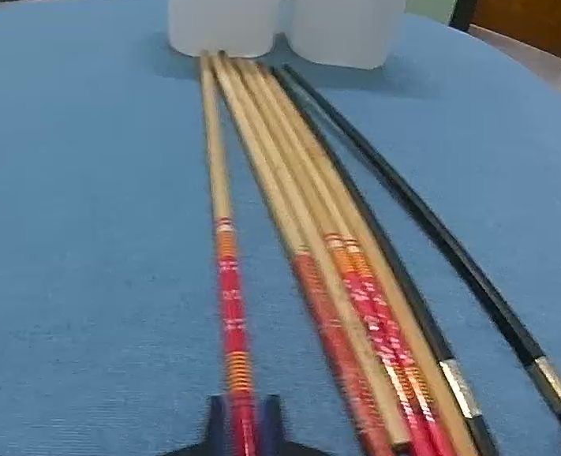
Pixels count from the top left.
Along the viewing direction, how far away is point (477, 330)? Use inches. That's 6.2 in.
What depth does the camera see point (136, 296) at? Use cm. The depth is 14.5 cm.
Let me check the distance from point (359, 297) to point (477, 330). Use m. Looks like 0.046 m.
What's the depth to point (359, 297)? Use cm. 15.4 cm or so.
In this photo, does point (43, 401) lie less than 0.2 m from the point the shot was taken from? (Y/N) Y
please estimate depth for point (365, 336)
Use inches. Maybe 5.7 in.
